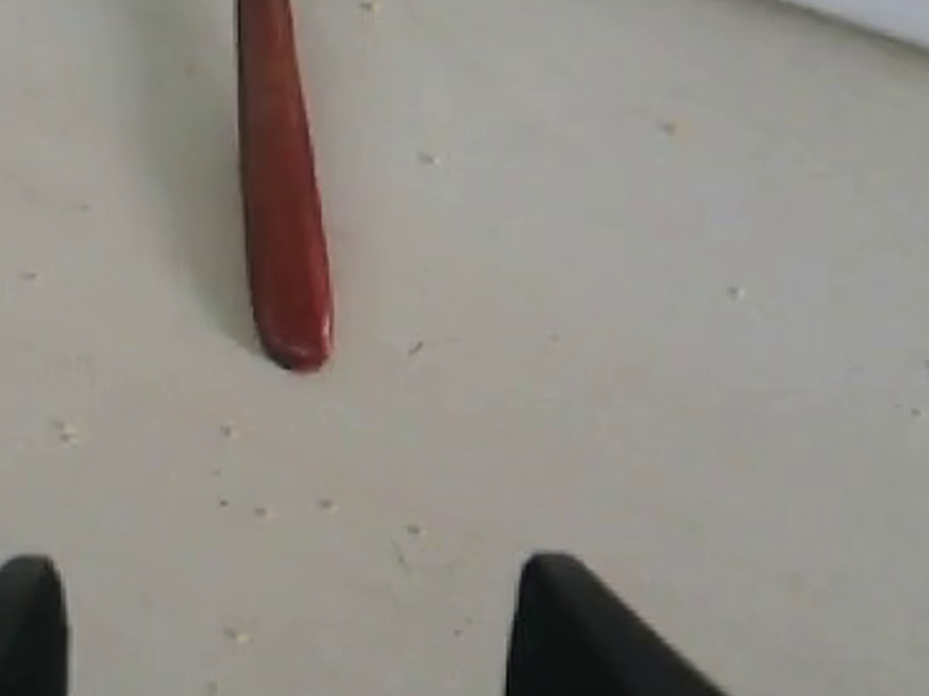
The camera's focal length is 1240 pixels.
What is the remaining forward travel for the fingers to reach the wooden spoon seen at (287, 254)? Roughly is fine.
12 centimetres or so.
